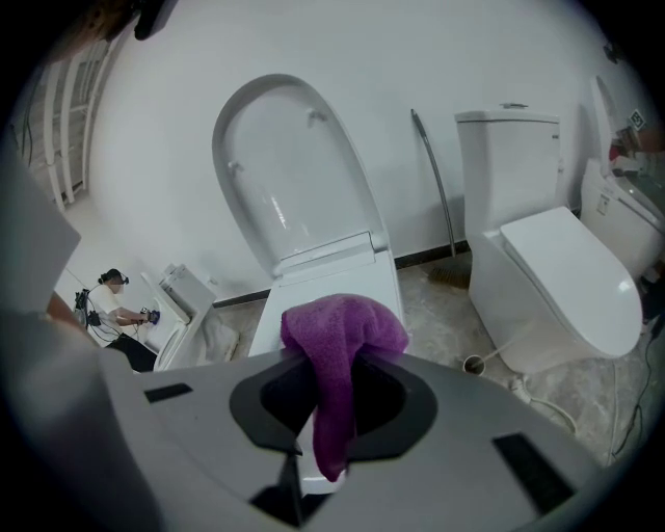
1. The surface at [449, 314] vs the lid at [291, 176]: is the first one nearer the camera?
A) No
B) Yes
A
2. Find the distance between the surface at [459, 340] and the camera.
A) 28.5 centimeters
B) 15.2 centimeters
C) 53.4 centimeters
C
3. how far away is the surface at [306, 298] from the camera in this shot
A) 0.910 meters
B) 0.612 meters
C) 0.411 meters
C
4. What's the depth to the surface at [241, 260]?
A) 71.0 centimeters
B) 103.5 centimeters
B
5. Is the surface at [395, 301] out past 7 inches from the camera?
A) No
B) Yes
B
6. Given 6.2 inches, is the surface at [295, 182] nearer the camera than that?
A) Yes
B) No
B
